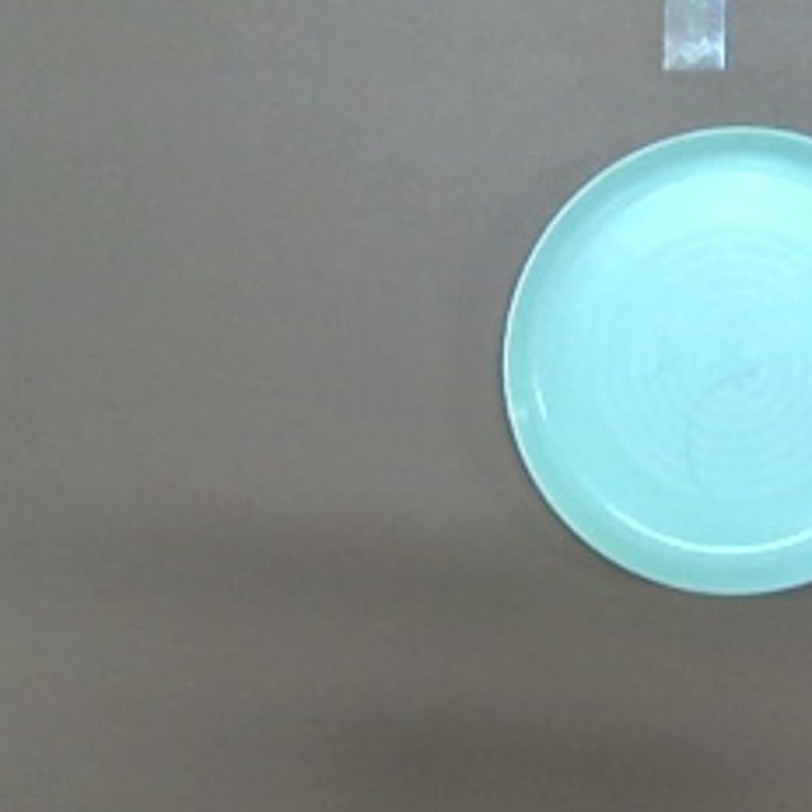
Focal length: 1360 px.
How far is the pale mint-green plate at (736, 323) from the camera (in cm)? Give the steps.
True span ≈ 18.6 cm
Edge pixels: (738, 131), (738, 593)
Apparent span = 593 − 131 = 462 px
Depth = focal length × true span ÷ apparent span = 1360 × 18.6 ÷ 462 = 54.8 cm
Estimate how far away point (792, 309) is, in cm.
54.6
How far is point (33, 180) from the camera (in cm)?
55.1
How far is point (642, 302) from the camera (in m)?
0.548
